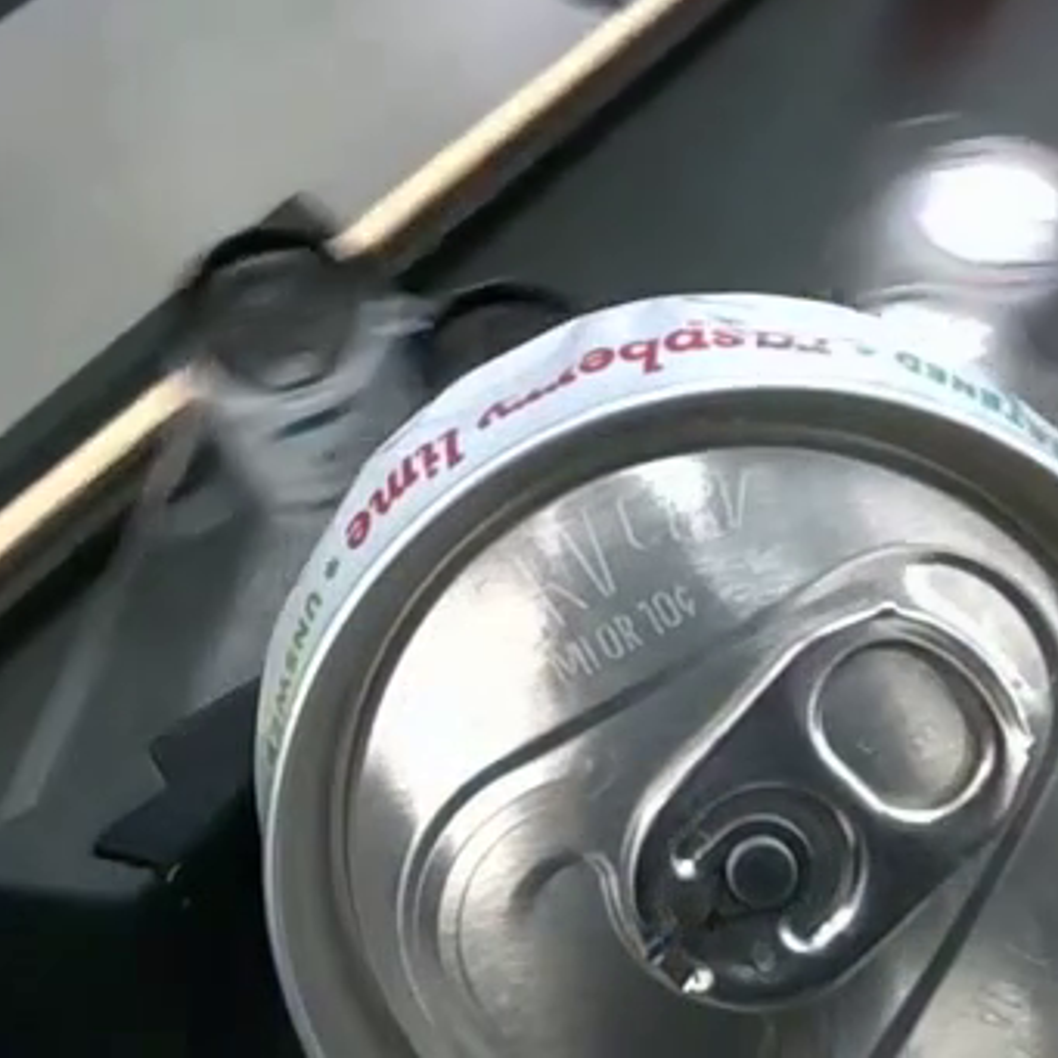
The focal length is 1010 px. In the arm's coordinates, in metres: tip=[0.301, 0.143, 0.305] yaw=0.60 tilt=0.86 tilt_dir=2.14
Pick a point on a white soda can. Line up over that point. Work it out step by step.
White soda can: pixel (739, 687)
Going straight down, the gripper lands at: (686, 684)
Offset right in the picture ≈ -0.003 m
Offset up in the picture ≈ -0.017 m
Picture right, in the arm's axes = (cos(yaw), sin(yaw)) = (cos(0.60), sin(0.60)) = (0.825, 0.565)
Picture up, in the arm's axes = (-sin(yaw), cos(yaw)) = (-0.565, 0.825)
Move = offset right · picture right + offset up · picture up = -0.003 · (0.825, 0.565) + (-0.017) · (-0.565, 0.825) = (0.007, -0.016) m
New position = tip + move = (0.301, 0.143) + (0.007, -0.016) = (0.308, 0.127) m
Length of the move = √(0.007² + (-0.016)²) = 0.017 m
Lined up before the move (within 0.02 m)? 0.017 < 0.02, so yes
